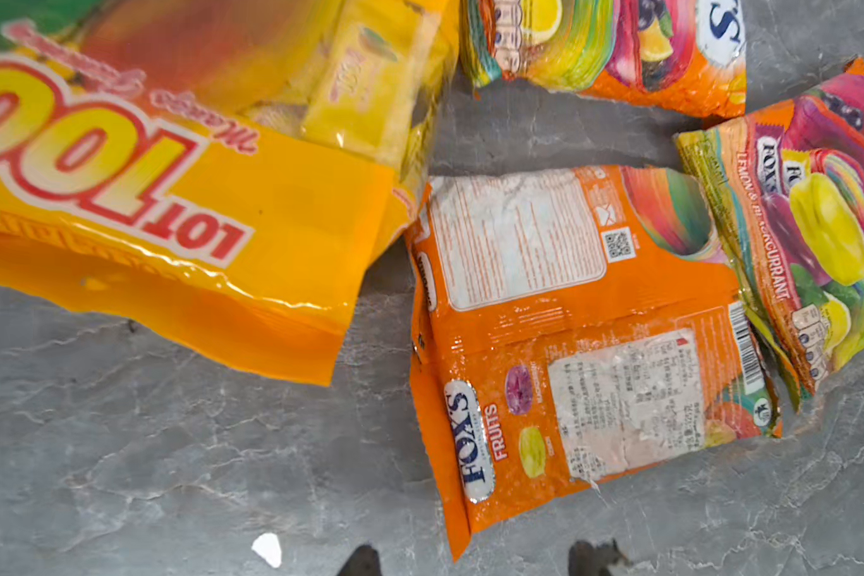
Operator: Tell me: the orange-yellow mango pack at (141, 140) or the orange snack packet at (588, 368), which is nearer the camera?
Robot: The orange-yellow mango pack is in front.
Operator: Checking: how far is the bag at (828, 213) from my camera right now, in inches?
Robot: It's roughly 8.1 in from the lens.
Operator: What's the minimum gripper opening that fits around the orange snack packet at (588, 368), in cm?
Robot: About 13.9 cm.
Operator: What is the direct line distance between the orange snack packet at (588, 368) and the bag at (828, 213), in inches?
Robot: Somewhere around 5.8 in.
